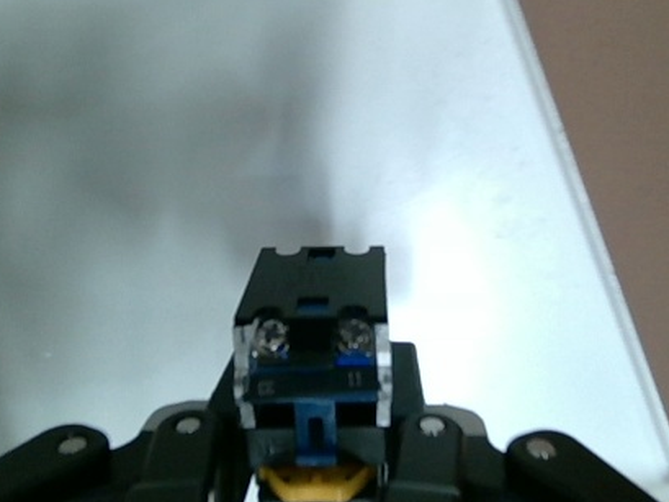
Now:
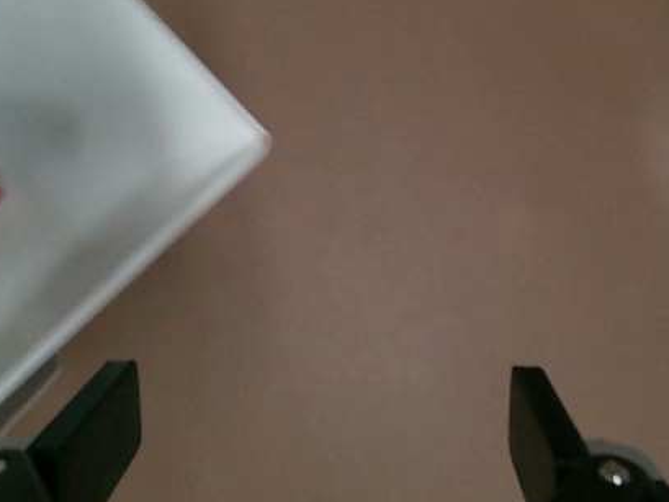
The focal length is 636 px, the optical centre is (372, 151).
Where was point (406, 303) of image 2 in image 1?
out of view
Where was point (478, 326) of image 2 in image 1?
out of view
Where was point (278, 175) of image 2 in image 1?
hidden
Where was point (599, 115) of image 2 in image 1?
out of view
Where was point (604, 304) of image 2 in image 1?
out of view
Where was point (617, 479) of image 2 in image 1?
on the gripper
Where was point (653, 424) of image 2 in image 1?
out of view
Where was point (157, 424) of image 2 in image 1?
out of view
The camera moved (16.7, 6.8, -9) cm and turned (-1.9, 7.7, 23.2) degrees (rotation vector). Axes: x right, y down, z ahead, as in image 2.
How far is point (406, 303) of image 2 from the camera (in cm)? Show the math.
Match in image 1: out of view, so can't triangulate
Estimated depth: about 48.5 cm
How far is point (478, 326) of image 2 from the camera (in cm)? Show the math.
Match in image 1: out of view, so can't triangulate
Estimated depth: about 49.5 cm
